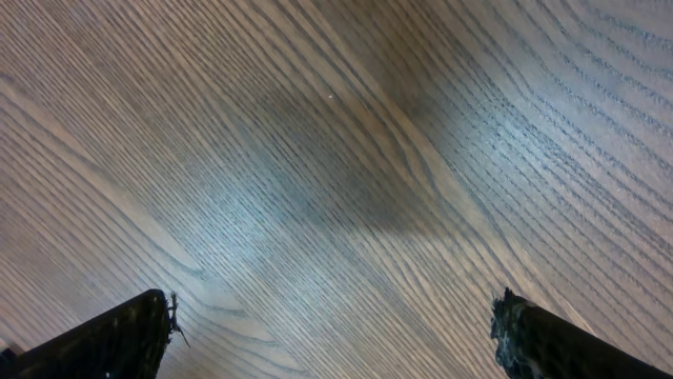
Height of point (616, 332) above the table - 0 millimeters
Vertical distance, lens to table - 182 millimeters
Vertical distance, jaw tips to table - 102 millimeters
